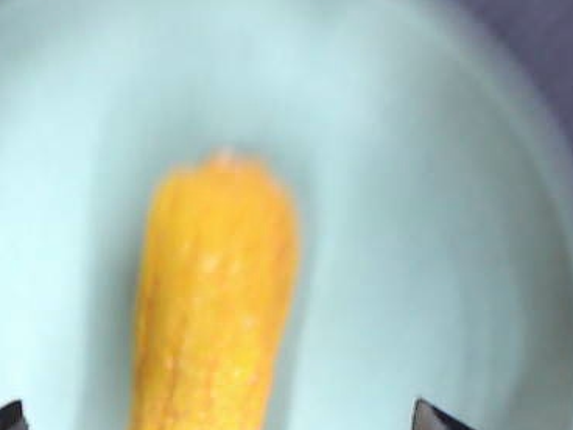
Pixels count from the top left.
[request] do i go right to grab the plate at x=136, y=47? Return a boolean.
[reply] false
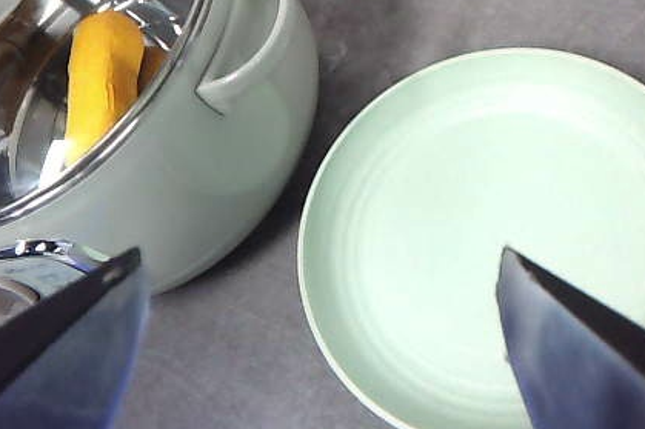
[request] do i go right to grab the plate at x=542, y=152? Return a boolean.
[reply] true
